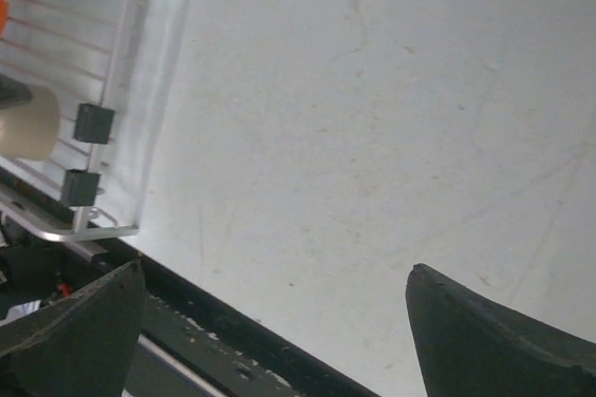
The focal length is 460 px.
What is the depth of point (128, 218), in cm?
46.5
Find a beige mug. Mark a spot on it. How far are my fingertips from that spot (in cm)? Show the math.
Where the fingertips would meet: pixel (274, 271), depth ≈ 14.9 cm
Beige mug: pixel (16, 132), depth ≈ 36.7 cm
Ahead = object depth - fingertip depth = 36.7 - 14.9 = 21.8 cm
Right of the fingertips ≈ -21.2 cm
Down from the fingertips ≈ -8.8 cm
Straight-line distance = sqrt(ahead^2 + right^2 + down^2) = sqrt(21.8^2 + (-21.2)^2 + (-8.8)^2) = 31.7 cm
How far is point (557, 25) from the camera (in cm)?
26.7
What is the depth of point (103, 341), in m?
0.112
